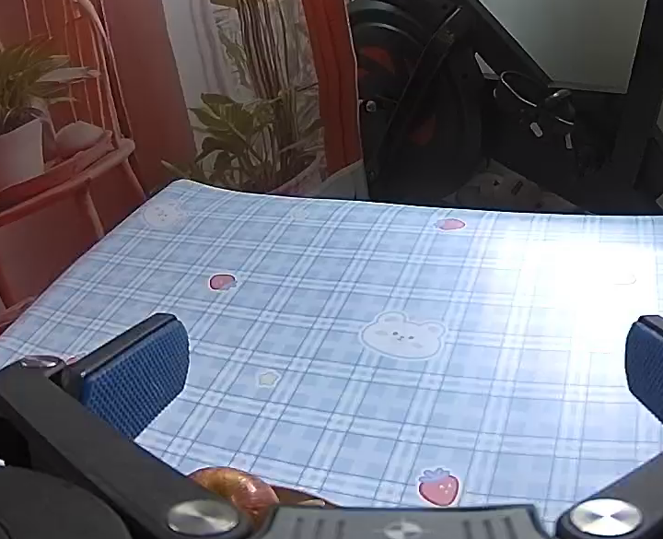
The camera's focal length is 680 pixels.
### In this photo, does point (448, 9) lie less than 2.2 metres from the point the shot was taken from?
yes

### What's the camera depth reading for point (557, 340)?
approx. 0.498 metres

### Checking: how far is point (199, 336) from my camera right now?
approx. 0.572 metres

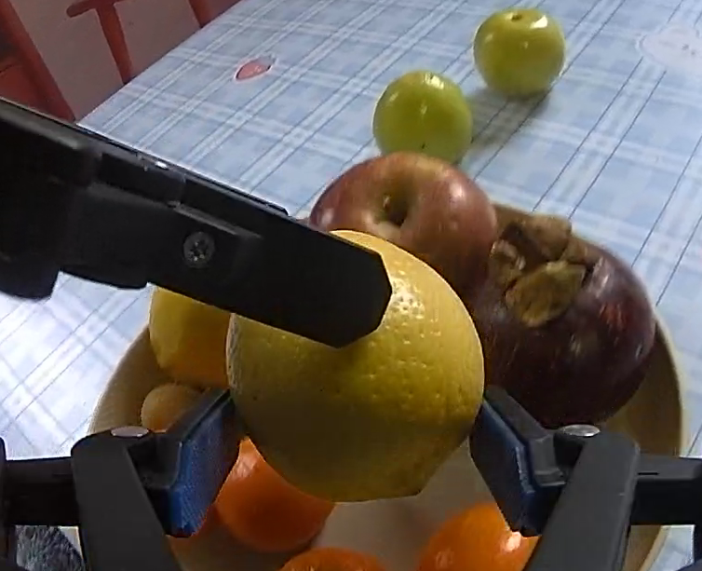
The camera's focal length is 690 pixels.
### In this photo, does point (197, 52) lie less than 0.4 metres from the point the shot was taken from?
no

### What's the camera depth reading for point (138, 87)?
approx. 0.479 metres

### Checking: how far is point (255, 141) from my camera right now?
approx. 0.381 metres

